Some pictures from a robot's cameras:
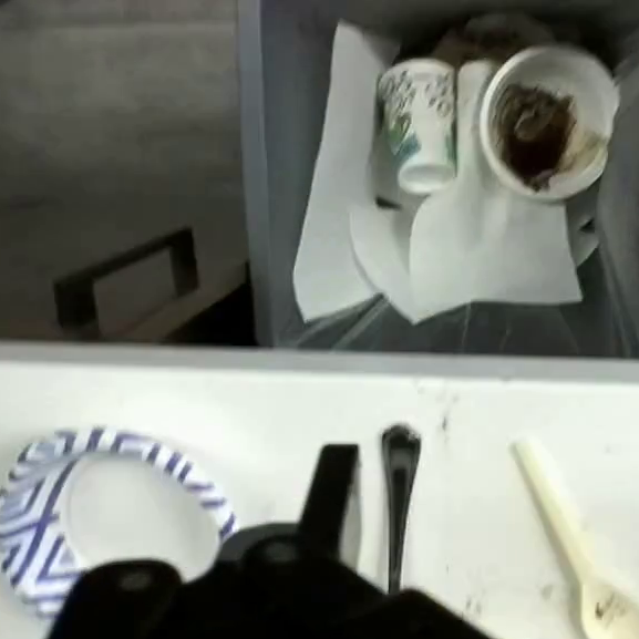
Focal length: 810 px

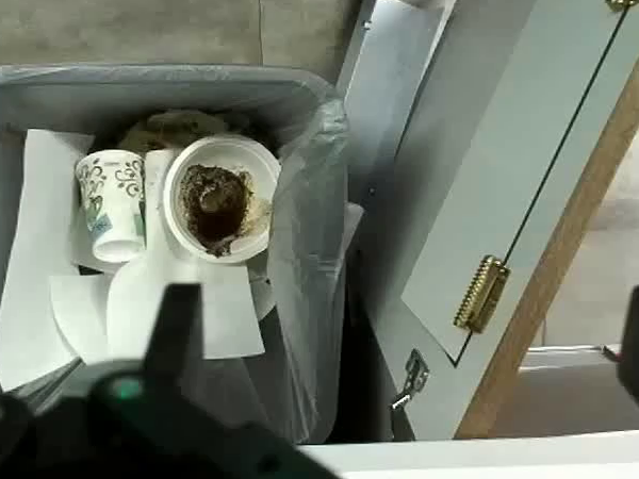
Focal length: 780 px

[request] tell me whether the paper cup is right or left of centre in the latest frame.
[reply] left
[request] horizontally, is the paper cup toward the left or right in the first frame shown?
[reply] right
